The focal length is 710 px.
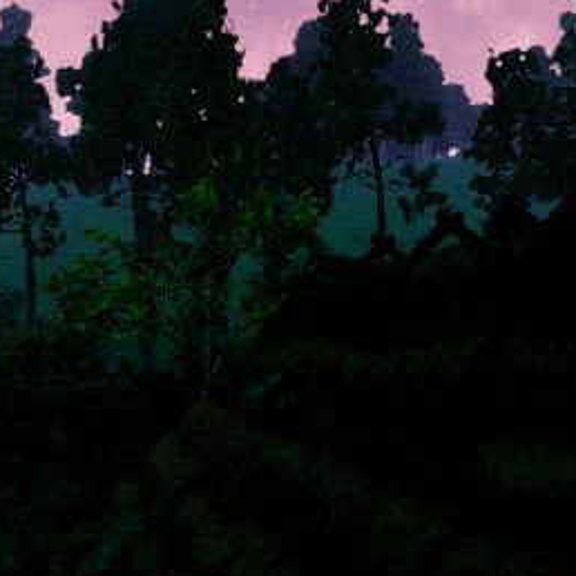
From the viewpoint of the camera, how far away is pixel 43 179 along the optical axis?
57206 millimetres

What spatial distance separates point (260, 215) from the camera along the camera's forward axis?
24.9 m

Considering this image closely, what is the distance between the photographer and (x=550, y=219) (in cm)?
522

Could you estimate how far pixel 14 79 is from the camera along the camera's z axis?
2431 inches

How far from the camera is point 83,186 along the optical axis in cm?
5868

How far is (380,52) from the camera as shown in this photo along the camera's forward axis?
5551cm

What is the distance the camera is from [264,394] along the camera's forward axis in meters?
7.85

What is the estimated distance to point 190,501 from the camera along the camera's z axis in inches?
289

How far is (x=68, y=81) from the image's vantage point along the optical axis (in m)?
63.8
